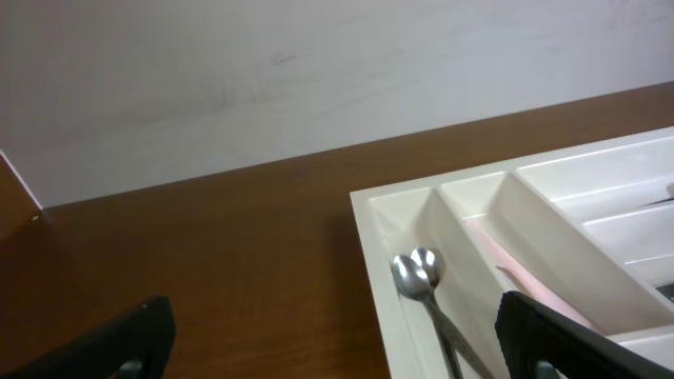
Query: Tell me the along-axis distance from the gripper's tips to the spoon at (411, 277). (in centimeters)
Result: About 16.9 cm
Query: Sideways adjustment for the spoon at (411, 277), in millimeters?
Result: Right 66 mm
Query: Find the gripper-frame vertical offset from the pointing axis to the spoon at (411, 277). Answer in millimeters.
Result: Down 132 mm
